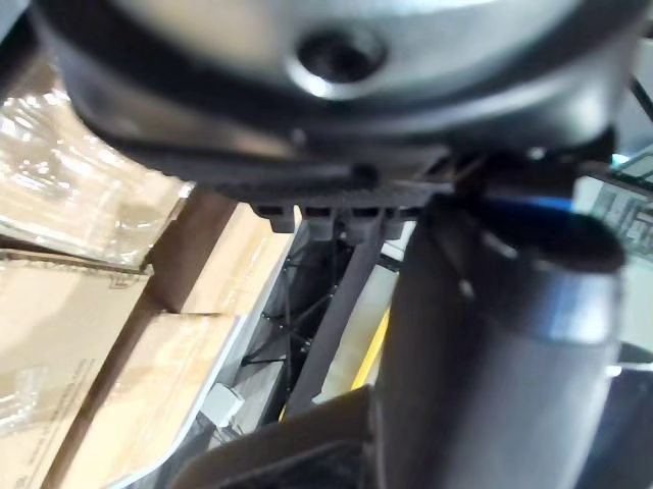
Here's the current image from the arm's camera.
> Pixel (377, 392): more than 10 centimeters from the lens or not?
no
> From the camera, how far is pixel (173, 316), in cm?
35.9 centimeters
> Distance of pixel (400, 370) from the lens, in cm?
6.2 centimeters
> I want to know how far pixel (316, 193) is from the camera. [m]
0.065 meters
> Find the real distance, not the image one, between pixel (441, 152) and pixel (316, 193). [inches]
1.0 inches
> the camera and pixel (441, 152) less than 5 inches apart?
yes
